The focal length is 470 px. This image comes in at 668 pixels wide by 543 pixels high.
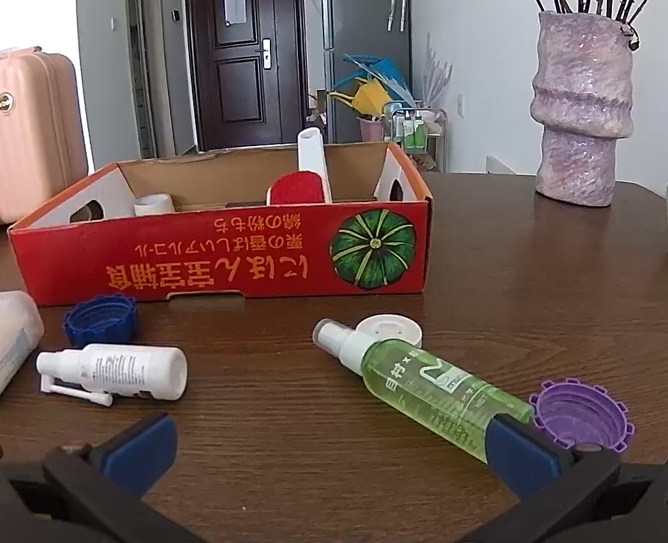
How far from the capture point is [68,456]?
0.252 feet

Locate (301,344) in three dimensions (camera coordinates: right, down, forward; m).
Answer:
(-0.020, 0.046, 0.294)

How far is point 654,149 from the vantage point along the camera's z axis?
2.066ft

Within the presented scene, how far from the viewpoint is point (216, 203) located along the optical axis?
54.7 centimetres

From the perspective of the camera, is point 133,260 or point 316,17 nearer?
point 133,260

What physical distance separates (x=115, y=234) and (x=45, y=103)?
361 millimetres

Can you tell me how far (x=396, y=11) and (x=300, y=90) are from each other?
1990mm

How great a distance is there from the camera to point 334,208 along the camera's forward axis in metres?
0.314

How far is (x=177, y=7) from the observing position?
3939mm

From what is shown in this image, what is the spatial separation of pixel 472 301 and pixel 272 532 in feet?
0.735

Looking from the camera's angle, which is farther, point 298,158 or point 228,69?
point 228,69

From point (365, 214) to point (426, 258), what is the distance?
0.056 meters

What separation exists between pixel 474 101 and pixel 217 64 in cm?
357.6

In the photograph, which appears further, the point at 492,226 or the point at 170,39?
the point at 170,39

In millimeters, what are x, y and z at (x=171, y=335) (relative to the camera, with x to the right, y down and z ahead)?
(-110, 43, 307)

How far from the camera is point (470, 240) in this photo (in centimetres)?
44.0

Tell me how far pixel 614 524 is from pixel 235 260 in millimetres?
303

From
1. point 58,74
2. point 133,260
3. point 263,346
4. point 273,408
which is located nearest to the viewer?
point 273,408

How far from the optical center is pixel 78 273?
0.335m

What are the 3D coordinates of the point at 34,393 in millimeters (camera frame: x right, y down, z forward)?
(-189, 73, 249)

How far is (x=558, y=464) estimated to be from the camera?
3.39 inches

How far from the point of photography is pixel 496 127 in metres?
1.449

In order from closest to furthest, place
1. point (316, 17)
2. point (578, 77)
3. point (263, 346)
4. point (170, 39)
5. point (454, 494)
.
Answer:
point (454, 494)
point (263, 346)
point (578, 77)
point (170, 39)
point (316, 17)
